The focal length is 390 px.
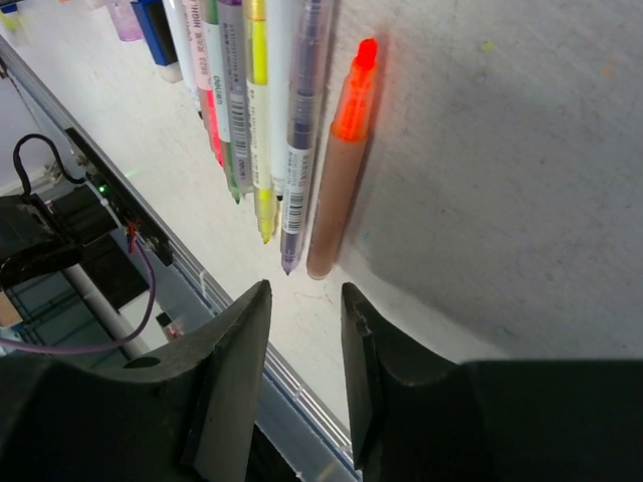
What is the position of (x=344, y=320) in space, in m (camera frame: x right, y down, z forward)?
(0.007, 0.025, 0.132)

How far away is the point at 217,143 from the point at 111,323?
2496 millimetres

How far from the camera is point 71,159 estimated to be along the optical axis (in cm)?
62.8

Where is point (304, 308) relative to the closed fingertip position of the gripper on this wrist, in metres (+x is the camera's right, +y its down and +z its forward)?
(-0.004, 0.020, 0.082)

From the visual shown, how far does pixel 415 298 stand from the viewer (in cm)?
14.3

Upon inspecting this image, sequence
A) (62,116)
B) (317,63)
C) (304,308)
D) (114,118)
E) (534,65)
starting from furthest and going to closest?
1. (62,116)
2. (114,118)
3. (304,308)
4. (317,63)
5. (534,65)

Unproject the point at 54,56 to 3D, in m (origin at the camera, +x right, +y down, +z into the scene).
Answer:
(-0.225, -0.161, 0.328)

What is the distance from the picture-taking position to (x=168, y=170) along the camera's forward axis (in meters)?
0.27

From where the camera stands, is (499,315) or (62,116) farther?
(62,116)

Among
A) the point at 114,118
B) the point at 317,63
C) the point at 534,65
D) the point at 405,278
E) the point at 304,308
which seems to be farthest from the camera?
the point at 114,118

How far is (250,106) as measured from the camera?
0.13 meters

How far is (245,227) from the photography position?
22.7cm

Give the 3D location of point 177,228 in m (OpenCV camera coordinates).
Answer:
(-0.129, -0.017, 0.350)

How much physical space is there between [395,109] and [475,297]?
6.1cm

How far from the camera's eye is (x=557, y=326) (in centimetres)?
10.2

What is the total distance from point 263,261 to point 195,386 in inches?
6.86

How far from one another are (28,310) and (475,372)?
280.2 centimetres

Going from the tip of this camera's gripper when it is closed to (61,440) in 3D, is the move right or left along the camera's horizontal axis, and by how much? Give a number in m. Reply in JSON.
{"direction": "left", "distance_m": 0.017}

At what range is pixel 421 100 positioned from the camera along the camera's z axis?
0.307 ft

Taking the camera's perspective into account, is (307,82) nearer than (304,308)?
Yes

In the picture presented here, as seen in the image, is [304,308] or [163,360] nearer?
[163,360]

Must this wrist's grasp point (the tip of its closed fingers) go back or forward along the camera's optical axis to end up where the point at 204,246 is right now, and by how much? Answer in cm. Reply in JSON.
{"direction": "forward", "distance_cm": 16.8}

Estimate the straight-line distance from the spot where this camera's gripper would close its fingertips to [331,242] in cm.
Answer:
2.1

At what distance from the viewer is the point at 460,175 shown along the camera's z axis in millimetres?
98

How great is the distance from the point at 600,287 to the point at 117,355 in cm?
255.2

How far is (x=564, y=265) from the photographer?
0.09 m

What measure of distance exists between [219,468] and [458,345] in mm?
93
